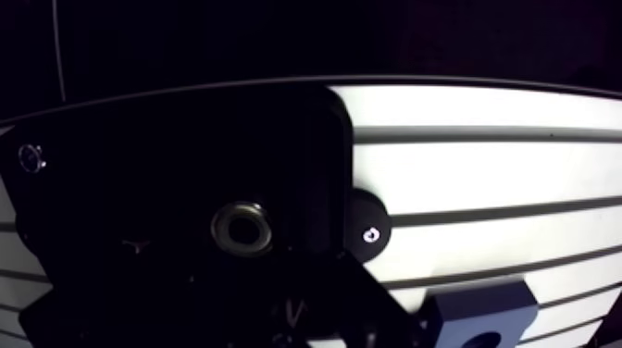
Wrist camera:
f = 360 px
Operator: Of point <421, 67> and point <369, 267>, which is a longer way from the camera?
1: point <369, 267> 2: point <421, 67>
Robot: 1
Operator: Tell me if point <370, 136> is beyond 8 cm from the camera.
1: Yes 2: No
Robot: 1
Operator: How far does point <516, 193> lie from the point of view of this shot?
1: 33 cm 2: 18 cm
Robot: 2
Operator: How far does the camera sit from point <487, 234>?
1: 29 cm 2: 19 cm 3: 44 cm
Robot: 2
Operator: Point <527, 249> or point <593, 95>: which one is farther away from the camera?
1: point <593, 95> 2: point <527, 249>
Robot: 2
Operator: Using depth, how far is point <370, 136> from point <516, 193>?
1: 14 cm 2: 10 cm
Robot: 2
